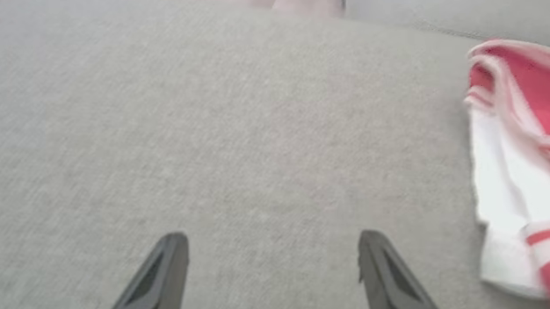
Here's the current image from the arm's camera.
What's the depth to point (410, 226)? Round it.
18 cm
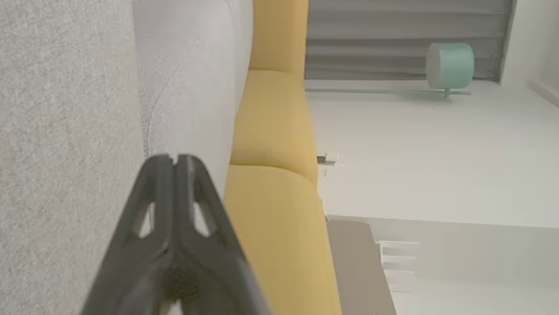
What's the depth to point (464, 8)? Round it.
365 cm
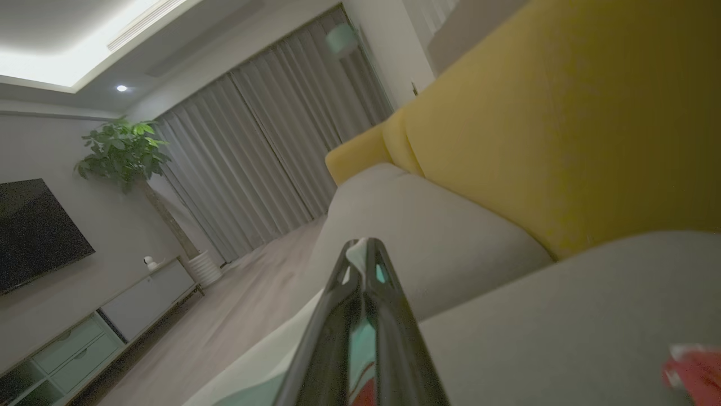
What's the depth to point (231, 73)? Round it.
321 cm
